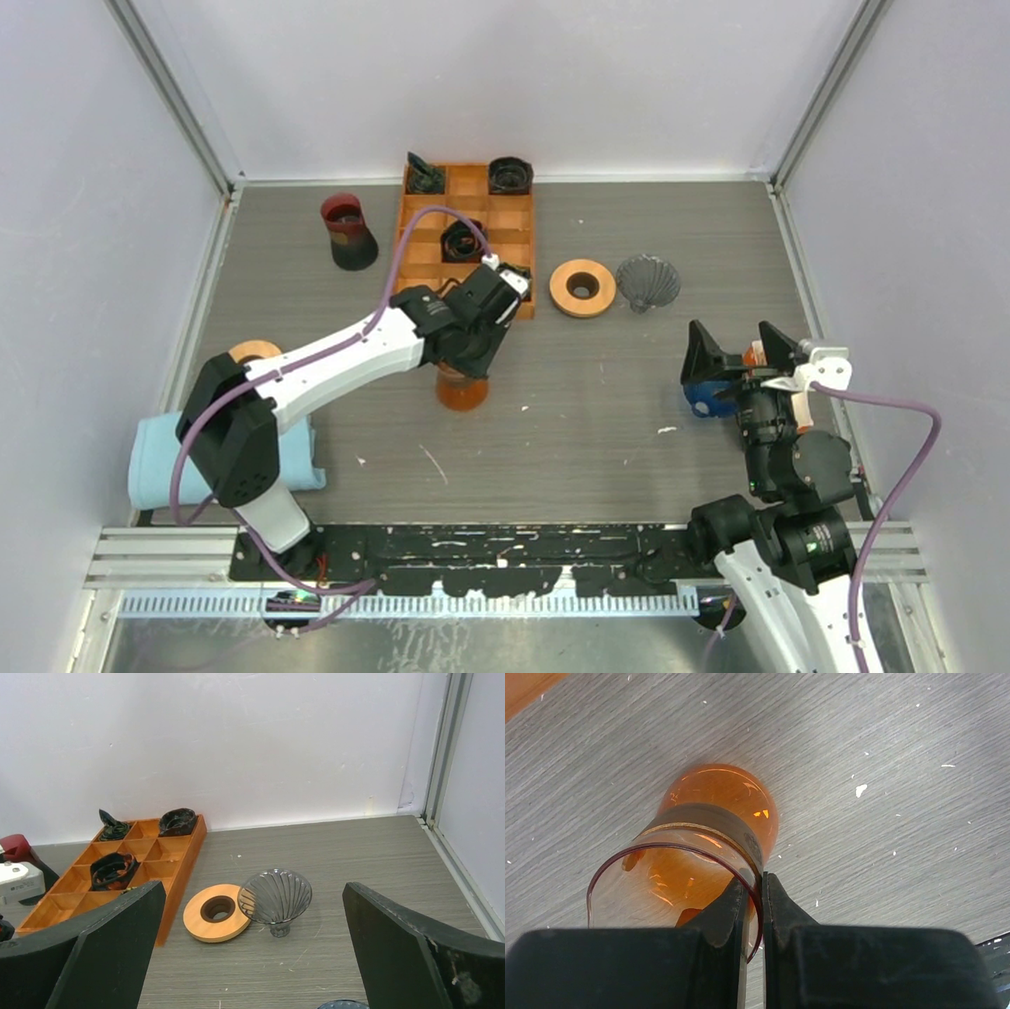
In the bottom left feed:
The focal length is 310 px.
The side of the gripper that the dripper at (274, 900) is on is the right.
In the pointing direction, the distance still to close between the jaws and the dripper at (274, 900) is 0.185 metres.
